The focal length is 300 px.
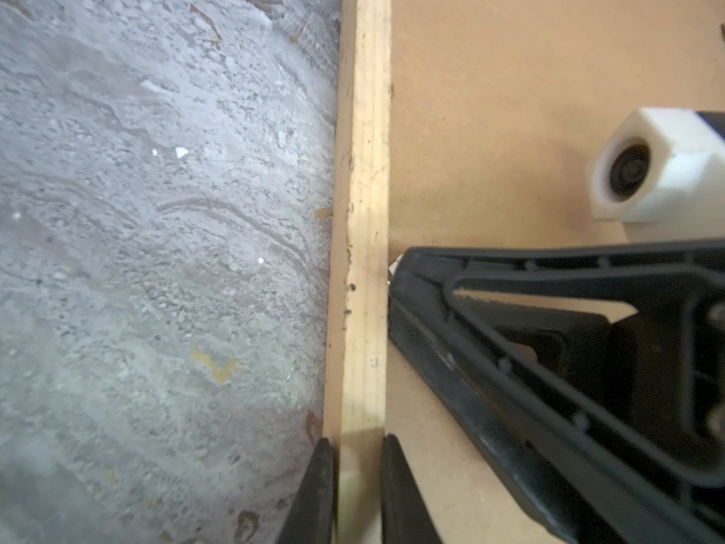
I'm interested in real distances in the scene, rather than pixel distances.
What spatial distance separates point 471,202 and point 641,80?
143mm

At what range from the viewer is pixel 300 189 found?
0.115m

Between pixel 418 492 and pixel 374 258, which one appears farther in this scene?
pixel 374 258

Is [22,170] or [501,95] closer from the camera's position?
[22,170]

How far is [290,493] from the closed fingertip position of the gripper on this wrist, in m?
0.027

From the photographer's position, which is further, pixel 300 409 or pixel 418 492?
pixel 300 409

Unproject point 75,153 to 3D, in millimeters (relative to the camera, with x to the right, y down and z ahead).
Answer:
(-86, -33, 91)

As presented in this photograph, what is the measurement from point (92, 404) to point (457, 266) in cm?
10.8

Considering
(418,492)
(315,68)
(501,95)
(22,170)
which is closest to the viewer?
(418,492)

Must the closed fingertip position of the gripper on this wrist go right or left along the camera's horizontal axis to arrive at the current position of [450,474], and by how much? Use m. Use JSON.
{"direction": "right", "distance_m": 0.036}

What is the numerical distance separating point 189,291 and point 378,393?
0.067 metres

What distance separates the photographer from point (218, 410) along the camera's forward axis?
9.5 centimetres

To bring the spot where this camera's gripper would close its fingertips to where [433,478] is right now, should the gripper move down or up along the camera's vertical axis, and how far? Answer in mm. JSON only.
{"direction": "down", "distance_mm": 18}

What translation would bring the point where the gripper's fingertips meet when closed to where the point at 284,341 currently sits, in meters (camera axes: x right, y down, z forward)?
(-0.025, -0.031, 0.013)

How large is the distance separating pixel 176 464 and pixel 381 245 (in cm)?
8.9

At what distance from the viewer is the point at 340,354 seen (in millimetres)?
95

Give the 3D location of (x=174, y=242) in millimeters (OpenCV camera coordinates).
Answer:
(-60, -9, 97)

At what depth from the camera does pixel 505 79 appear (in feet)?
0.480

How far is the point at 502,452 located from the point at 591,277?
2.10 inches

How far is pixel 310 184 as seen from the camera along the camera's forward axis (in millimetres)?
117

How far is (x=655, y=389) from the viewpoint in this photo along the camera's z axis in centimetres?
6.7

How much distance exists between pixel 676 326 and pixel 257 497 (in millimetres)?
121

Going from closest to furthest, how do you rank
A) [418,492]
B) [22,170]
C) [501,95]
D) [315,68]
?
[418,492], [22,170], [315,68], [501,95]

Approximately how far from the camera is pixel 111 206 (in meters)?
0.092

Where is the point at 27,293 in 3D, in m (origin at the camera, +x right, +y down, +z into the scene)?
(-0.093, 0.006, 0.082)

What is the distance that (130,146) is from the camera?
9.6cm

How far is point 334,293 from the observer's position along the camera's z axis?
0.345 feet
